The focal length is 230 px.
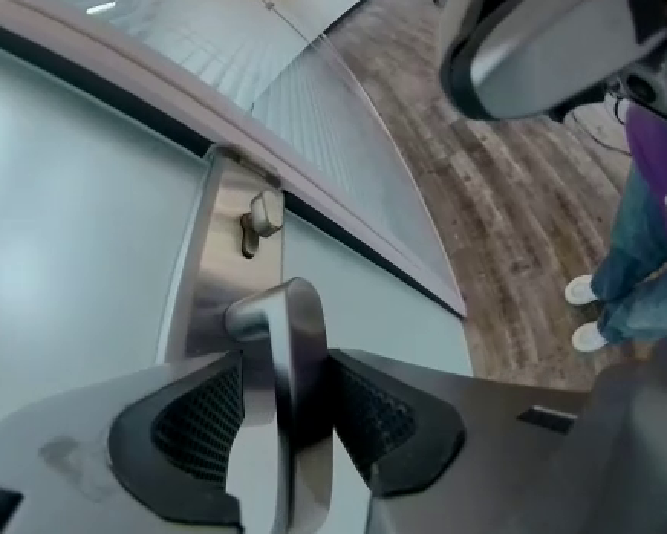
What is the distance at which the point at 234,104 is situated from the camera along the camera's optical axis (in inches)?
6.20

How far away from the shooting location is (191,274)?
0.364 feet

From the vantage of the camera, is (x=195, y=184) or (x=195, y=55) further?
(x=195, y=55)

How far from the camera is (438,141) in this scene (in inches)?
43.48

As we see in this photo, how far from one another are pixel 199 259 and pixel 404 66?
2083mm

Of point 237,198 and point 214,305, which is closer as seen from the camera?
point 214,305

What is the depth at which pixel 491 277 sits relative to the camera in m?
0.83

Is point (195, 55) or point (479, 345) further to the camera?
point (479, 345)

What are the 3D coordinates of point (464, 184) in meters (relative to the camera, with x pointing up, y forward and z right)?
(0.355, 0.978, 0.606)

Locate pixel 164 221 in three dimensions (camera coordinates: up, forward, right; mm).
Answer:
(25, 110, -98)

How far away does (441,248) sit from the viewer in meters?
0.95

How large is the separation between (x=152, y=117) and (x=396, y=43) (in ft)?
8.03

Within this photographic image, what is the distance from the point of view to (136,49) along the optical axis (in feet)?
0.27

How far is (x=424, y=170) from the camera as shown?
110.5cm

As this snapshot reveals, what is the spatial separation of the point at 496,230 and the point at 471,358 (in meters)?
0.49

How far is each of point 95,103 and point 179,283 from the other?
0.14m

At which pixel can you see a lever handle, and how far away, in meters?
(288, 416), 0.081 meters

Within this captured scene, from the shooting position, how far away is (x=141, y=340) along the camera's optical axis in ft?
0.28
